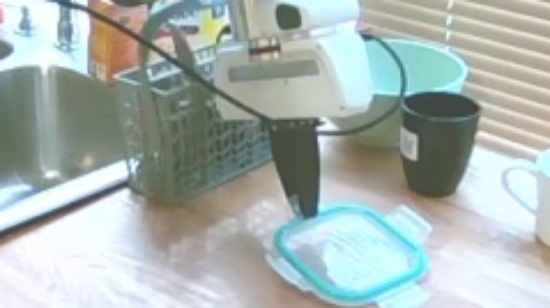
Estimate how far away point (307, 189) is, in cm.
88.0
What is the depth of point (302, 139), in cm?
85.9
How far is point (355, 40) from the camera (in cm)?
79.4
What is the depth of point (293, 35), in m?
0.803
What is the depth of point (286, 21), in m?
0.795
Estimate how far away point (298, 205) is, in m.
0.887
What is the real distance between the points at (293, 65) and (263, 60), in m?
0.045
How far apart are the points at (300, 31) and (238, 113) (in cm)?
15.4
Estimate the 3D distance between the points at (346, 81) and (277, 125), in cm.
11.6
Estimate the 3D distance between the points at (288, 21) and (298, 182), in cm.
16.3
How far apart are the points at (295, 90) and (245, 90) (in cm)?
8.0
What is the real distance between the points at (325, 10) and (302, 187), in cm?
17.8
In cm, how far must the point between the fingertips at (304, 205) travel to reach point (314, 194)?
1.7
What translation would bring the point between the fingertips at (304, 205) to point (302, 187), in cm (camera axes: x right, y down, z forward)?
-0.3, -1.8, -2.1
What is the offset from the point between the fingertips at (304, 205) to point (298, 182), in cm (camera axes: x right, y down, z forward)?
-0.8, -2.2, -1.8
